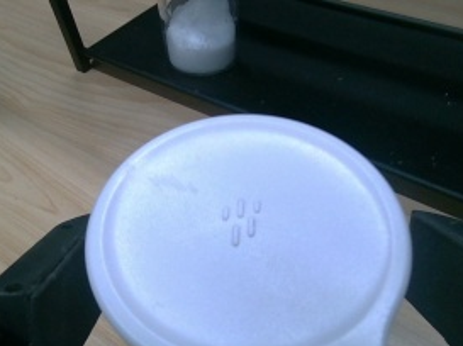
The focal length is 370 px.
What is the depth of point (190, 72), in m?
0.292
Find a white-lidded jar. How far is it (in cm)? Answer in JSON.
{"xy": [248, 239], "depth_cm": 7.2}
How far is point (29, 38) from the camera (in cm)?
36.8
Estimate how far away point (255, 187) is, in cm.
7.8
